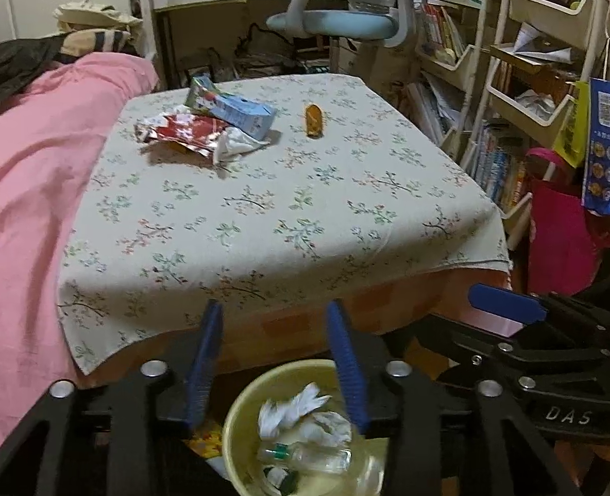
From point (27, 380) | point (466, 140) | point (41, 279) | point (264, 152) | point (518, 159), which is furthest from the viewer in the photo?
point (466, 140)

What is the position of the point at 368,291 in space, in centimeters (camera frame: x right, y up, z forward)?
(7.7, -5.3, 38.1)

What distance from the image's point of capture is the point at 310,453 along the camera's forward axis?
46.0 centimetres

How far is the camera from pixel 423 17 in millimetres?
891

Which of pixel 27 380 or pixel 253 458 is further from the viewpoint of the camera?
pixel 253 458

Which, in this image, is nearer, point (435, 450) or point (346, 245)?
point (435, 450)

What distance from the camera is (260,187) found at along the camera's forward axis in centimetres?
35.2

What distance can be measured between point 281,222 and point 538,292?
2.440 ft

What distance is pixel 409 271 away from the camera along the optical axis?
0.363 metres

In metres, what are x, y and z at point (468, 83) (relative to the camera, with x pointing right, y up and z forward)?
(0.561, 0.532, 0.857)

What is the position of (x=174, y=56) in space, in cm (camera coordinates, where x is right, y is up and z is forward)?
(-75.9, 114.3, 153.6)

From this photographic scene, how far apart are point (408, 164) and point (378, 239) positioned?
0.149 meters

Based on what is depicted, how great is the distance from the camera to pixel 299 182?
0.363 meters

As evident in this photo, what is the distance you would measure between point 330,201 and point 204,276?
154 mm

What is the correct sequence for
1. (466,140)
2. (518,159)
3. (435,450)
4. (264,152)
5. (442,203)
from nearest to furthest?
(435,450) < (442,203) < (264,152) < (518,159) < (466,140)

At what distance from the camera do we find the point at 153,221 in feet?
0.993

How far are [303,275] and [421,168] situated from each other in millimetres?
222

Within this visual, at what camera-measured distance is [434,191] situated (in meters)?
0.356

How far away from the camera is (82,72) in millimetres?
578

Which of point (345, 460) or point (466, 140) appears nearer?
point (345, 460)

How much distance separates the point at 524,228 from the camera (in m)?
0.775

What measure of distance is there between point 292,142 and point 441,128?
34.66 inches

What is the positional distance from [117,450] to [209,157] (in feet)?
1.254
